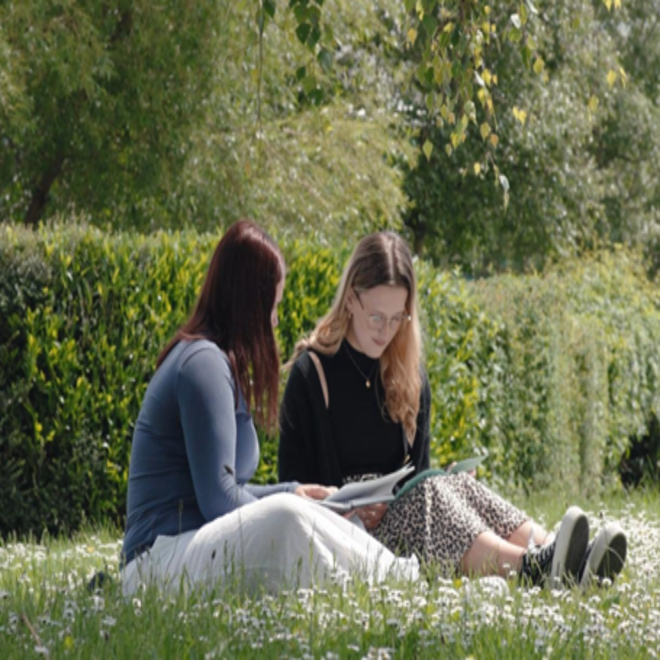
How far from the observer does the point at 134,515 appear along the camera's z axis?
9106 mm

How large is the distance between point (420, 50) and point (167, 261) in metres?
29.3

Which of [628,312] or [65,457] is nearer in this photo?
[65,457]

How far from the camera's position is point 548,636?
740cm

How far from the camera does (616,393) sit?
84.6 ft

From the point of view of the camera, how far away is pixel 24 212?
1232 inches

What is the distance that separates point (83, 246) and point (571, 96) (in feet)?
103

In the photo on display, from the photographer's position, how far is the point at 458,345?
20.3m

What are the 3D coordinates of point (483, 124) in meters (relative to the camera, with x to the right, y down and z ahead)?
(0.71, -0.95, 10.94)

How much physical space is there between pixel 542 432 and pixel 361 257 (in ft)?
38.7

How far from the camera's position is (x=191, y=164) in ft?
90.9

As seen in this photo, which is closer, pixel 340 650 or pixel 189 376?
pixel 340 650

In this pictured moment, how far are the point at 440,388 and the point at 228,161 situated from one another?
9.06 meters

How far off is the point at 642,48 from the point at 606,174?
12.1 feet

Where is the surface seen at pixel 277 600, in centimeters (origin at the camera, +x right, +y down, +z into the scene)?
(-18, 92, 801)

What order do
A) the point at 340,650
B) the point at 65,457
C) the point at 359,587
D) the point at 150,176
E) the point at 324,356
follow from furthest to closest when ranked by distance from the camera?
the point at 150,176, the point at 65,457, the point at 324,356, the point at 359,587, the point at 340,650

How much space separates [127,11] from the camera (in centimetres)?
2693

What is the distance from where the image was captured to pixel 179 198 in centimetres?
2796

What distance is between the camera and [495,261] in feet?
184

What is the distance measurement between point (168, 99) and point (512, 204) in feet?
70.0

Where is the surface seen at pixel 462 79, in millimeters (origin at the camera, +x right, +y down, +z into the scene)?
(584, -1107, 10456)

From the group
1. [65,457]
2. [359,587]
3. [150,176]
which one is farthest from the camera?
[150,176]

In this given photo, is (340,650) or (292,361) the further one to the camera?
(292,361)
